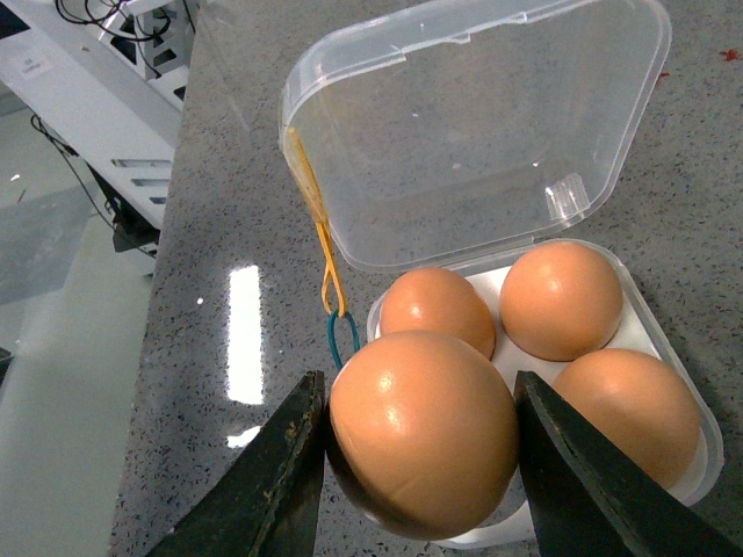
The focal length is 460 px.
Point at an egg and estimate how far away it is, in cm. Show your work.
Position in the image: (424, 447)
Edge pixels: (332, 435), (517, 435)
Size in the image = 517 - 332 = 185 px
Real size ≈ 3.5 cm
Distance = focal length * real size / size in the image = 460 * 3.5 / 185 = 8.7 cm
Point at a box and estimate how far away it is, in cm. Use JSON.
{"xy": [466, 128], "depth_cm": 15.5}
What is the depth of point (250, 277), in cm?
27.0
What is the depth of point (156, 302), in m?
0.28
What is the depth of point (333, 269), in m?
0.16
